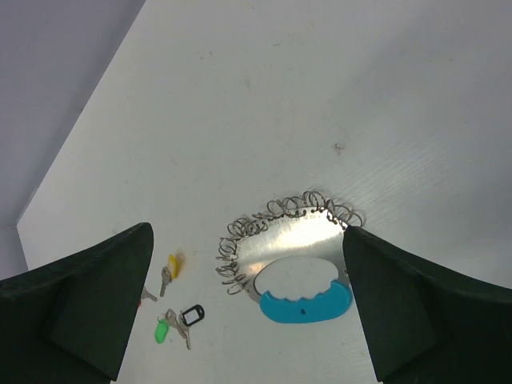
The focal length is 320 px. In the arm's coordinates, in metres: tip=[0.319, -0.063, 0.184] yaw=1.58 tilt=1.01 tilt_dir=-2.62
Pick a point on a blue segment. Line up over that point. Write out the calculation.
Blue segment: pixel (309, 304)
Where the gripper would land: (371, 205)
Gap right in the image ≈ -0.063 m
Gap up in the image ≈ -0.109 m
Image right, in the arm's axes = (cos(yaw), sin(yaw)) = (cos(1.58), sin(1.58)) = (-0.009, 1.000)
Image up, in the arm's axes = (-sin(yaw), cos(yaw)) = (-1.000, -0.009)
Move = gap right × image right + gap up × image up = -0.063 × (-0.009, 1.000) + (-0.109) × (-1.000, -0.009) = (0.110, -0.062) m
Goal = tip + move = (0.319, -0.063) + (0.110, -0.062) = (0.429, -0.125) m
Distance to move = √(0.110² + (-0.062)²) = 0.126 m
Lined up before the move (within 0.02 m)? 0.126 ≥ 0.02, so no
